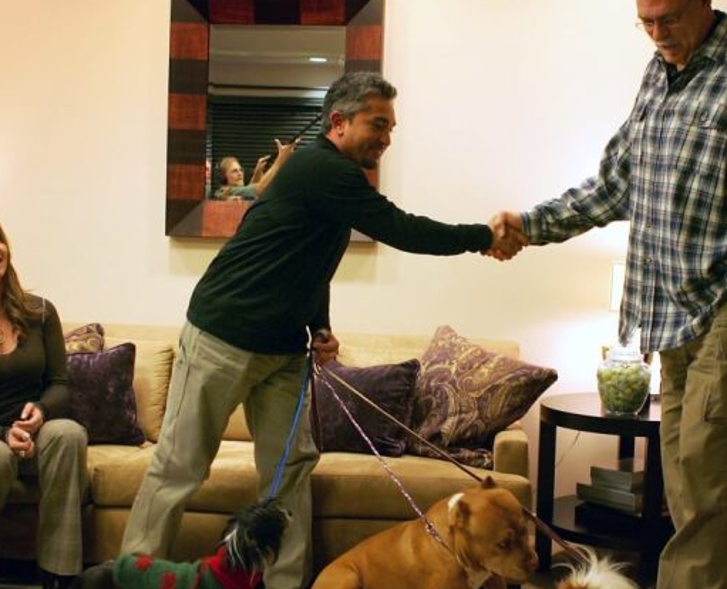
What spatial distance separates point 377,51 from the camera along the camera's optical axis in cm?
387

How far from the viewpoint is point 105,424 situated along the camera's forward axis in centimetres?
334

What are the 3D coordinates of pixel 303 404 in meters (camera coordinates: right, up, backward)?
(-0.17, -0.31, -2.67)

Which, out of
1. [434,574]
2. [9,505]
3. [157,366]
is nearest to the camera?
[434,574]

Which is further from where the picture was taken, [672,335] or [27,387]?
[27,387]

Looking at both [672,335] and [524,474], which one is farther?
[524,474]

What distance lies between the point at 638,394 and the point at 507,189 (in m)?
1.06

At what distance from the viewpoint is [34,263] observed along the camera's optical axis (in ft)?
13.3

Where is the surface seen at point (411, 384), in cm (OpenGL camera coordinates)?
(17, -31, -327)

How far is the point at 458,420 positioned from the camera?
3207 mm

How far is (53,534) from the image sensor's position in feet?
9.34

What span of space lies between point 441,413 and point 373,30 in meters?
1.60

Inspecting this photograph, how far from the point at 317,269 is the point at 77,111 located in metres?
1.91

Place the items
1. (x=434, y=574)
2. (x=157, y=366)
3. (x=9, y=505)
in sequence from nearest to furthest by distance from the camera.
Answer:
(x=434, y=574) → (x=9, y=505) → (x=157, y=366)

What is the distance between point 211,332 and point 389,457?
2.84ft

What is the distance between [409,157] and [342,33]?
0.56 meters

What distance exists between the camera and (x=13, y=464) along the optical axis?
2.86 m

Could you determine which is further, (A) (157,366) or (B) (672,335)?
(A) (157,366)

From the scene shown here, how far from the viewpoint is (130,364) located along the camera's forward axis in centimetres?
343

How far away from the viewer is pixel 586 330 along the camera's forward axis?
12.7 ft

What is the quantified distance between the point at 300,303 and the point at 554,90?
180 cm

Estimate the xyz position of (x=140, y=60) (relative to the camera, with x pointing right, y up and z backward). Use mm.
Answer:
(-918, 961, -4000)

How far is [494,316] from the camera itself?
392 centimetres
